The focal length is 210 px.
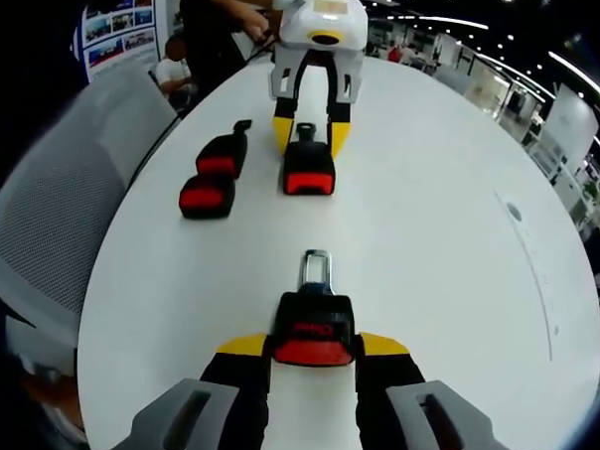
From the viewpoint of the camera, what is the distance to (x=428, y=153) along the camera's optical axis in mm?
286

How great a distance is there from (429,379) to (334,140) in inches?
10.07

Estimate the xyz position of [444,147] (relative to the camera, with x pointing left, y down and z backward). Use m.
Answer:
(-0.270, -0.150, -0.310)

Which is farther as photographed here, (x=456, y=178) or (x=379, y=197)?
(x=456, y=178)

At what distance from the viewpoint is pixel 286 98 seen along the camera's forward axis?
20.0 centimetres

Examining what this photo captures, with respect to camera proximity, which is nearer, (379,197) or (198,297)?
(198,297)

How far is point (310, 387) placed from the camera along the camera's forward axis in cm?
11.3

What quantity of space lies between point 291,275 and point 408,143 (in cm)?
28.9

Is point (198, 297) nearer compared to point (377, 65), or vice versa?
point (198, 297)

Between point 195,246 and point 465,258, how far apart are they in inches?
10.79

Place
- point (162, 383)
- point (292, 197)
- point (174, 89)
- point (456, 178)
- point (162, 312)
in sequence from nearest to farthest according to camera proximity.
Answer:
point (162, 383) < point (162, 312) < point (292, 197) < point (456, 178) < point (174, 89)

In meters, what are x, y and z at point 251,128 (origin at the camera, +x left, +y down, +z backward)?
(0.077, -0.153, -0.305)

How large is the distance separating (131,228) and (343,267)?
0.774ft

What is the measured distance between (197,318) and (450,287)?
223 mm

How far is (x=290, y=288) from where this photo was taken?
15.8cm

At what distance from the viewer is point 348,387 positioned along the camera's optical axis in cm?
11.2

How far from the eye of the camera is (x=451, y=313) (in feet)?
0.460

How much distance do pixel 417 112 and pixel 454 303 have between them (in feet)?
1.502

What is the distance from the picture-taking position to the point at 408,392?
4.6 cm

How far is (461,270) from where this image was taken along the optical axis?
16.4cm

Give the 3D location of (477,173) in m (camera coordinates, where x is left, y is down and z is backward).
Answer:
(-0.321, -0.099, -0.274)

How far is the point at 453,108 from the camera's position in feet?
1.691

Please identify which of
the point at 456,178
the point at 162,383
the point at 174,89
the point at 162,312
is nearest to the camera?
the point at 162,383
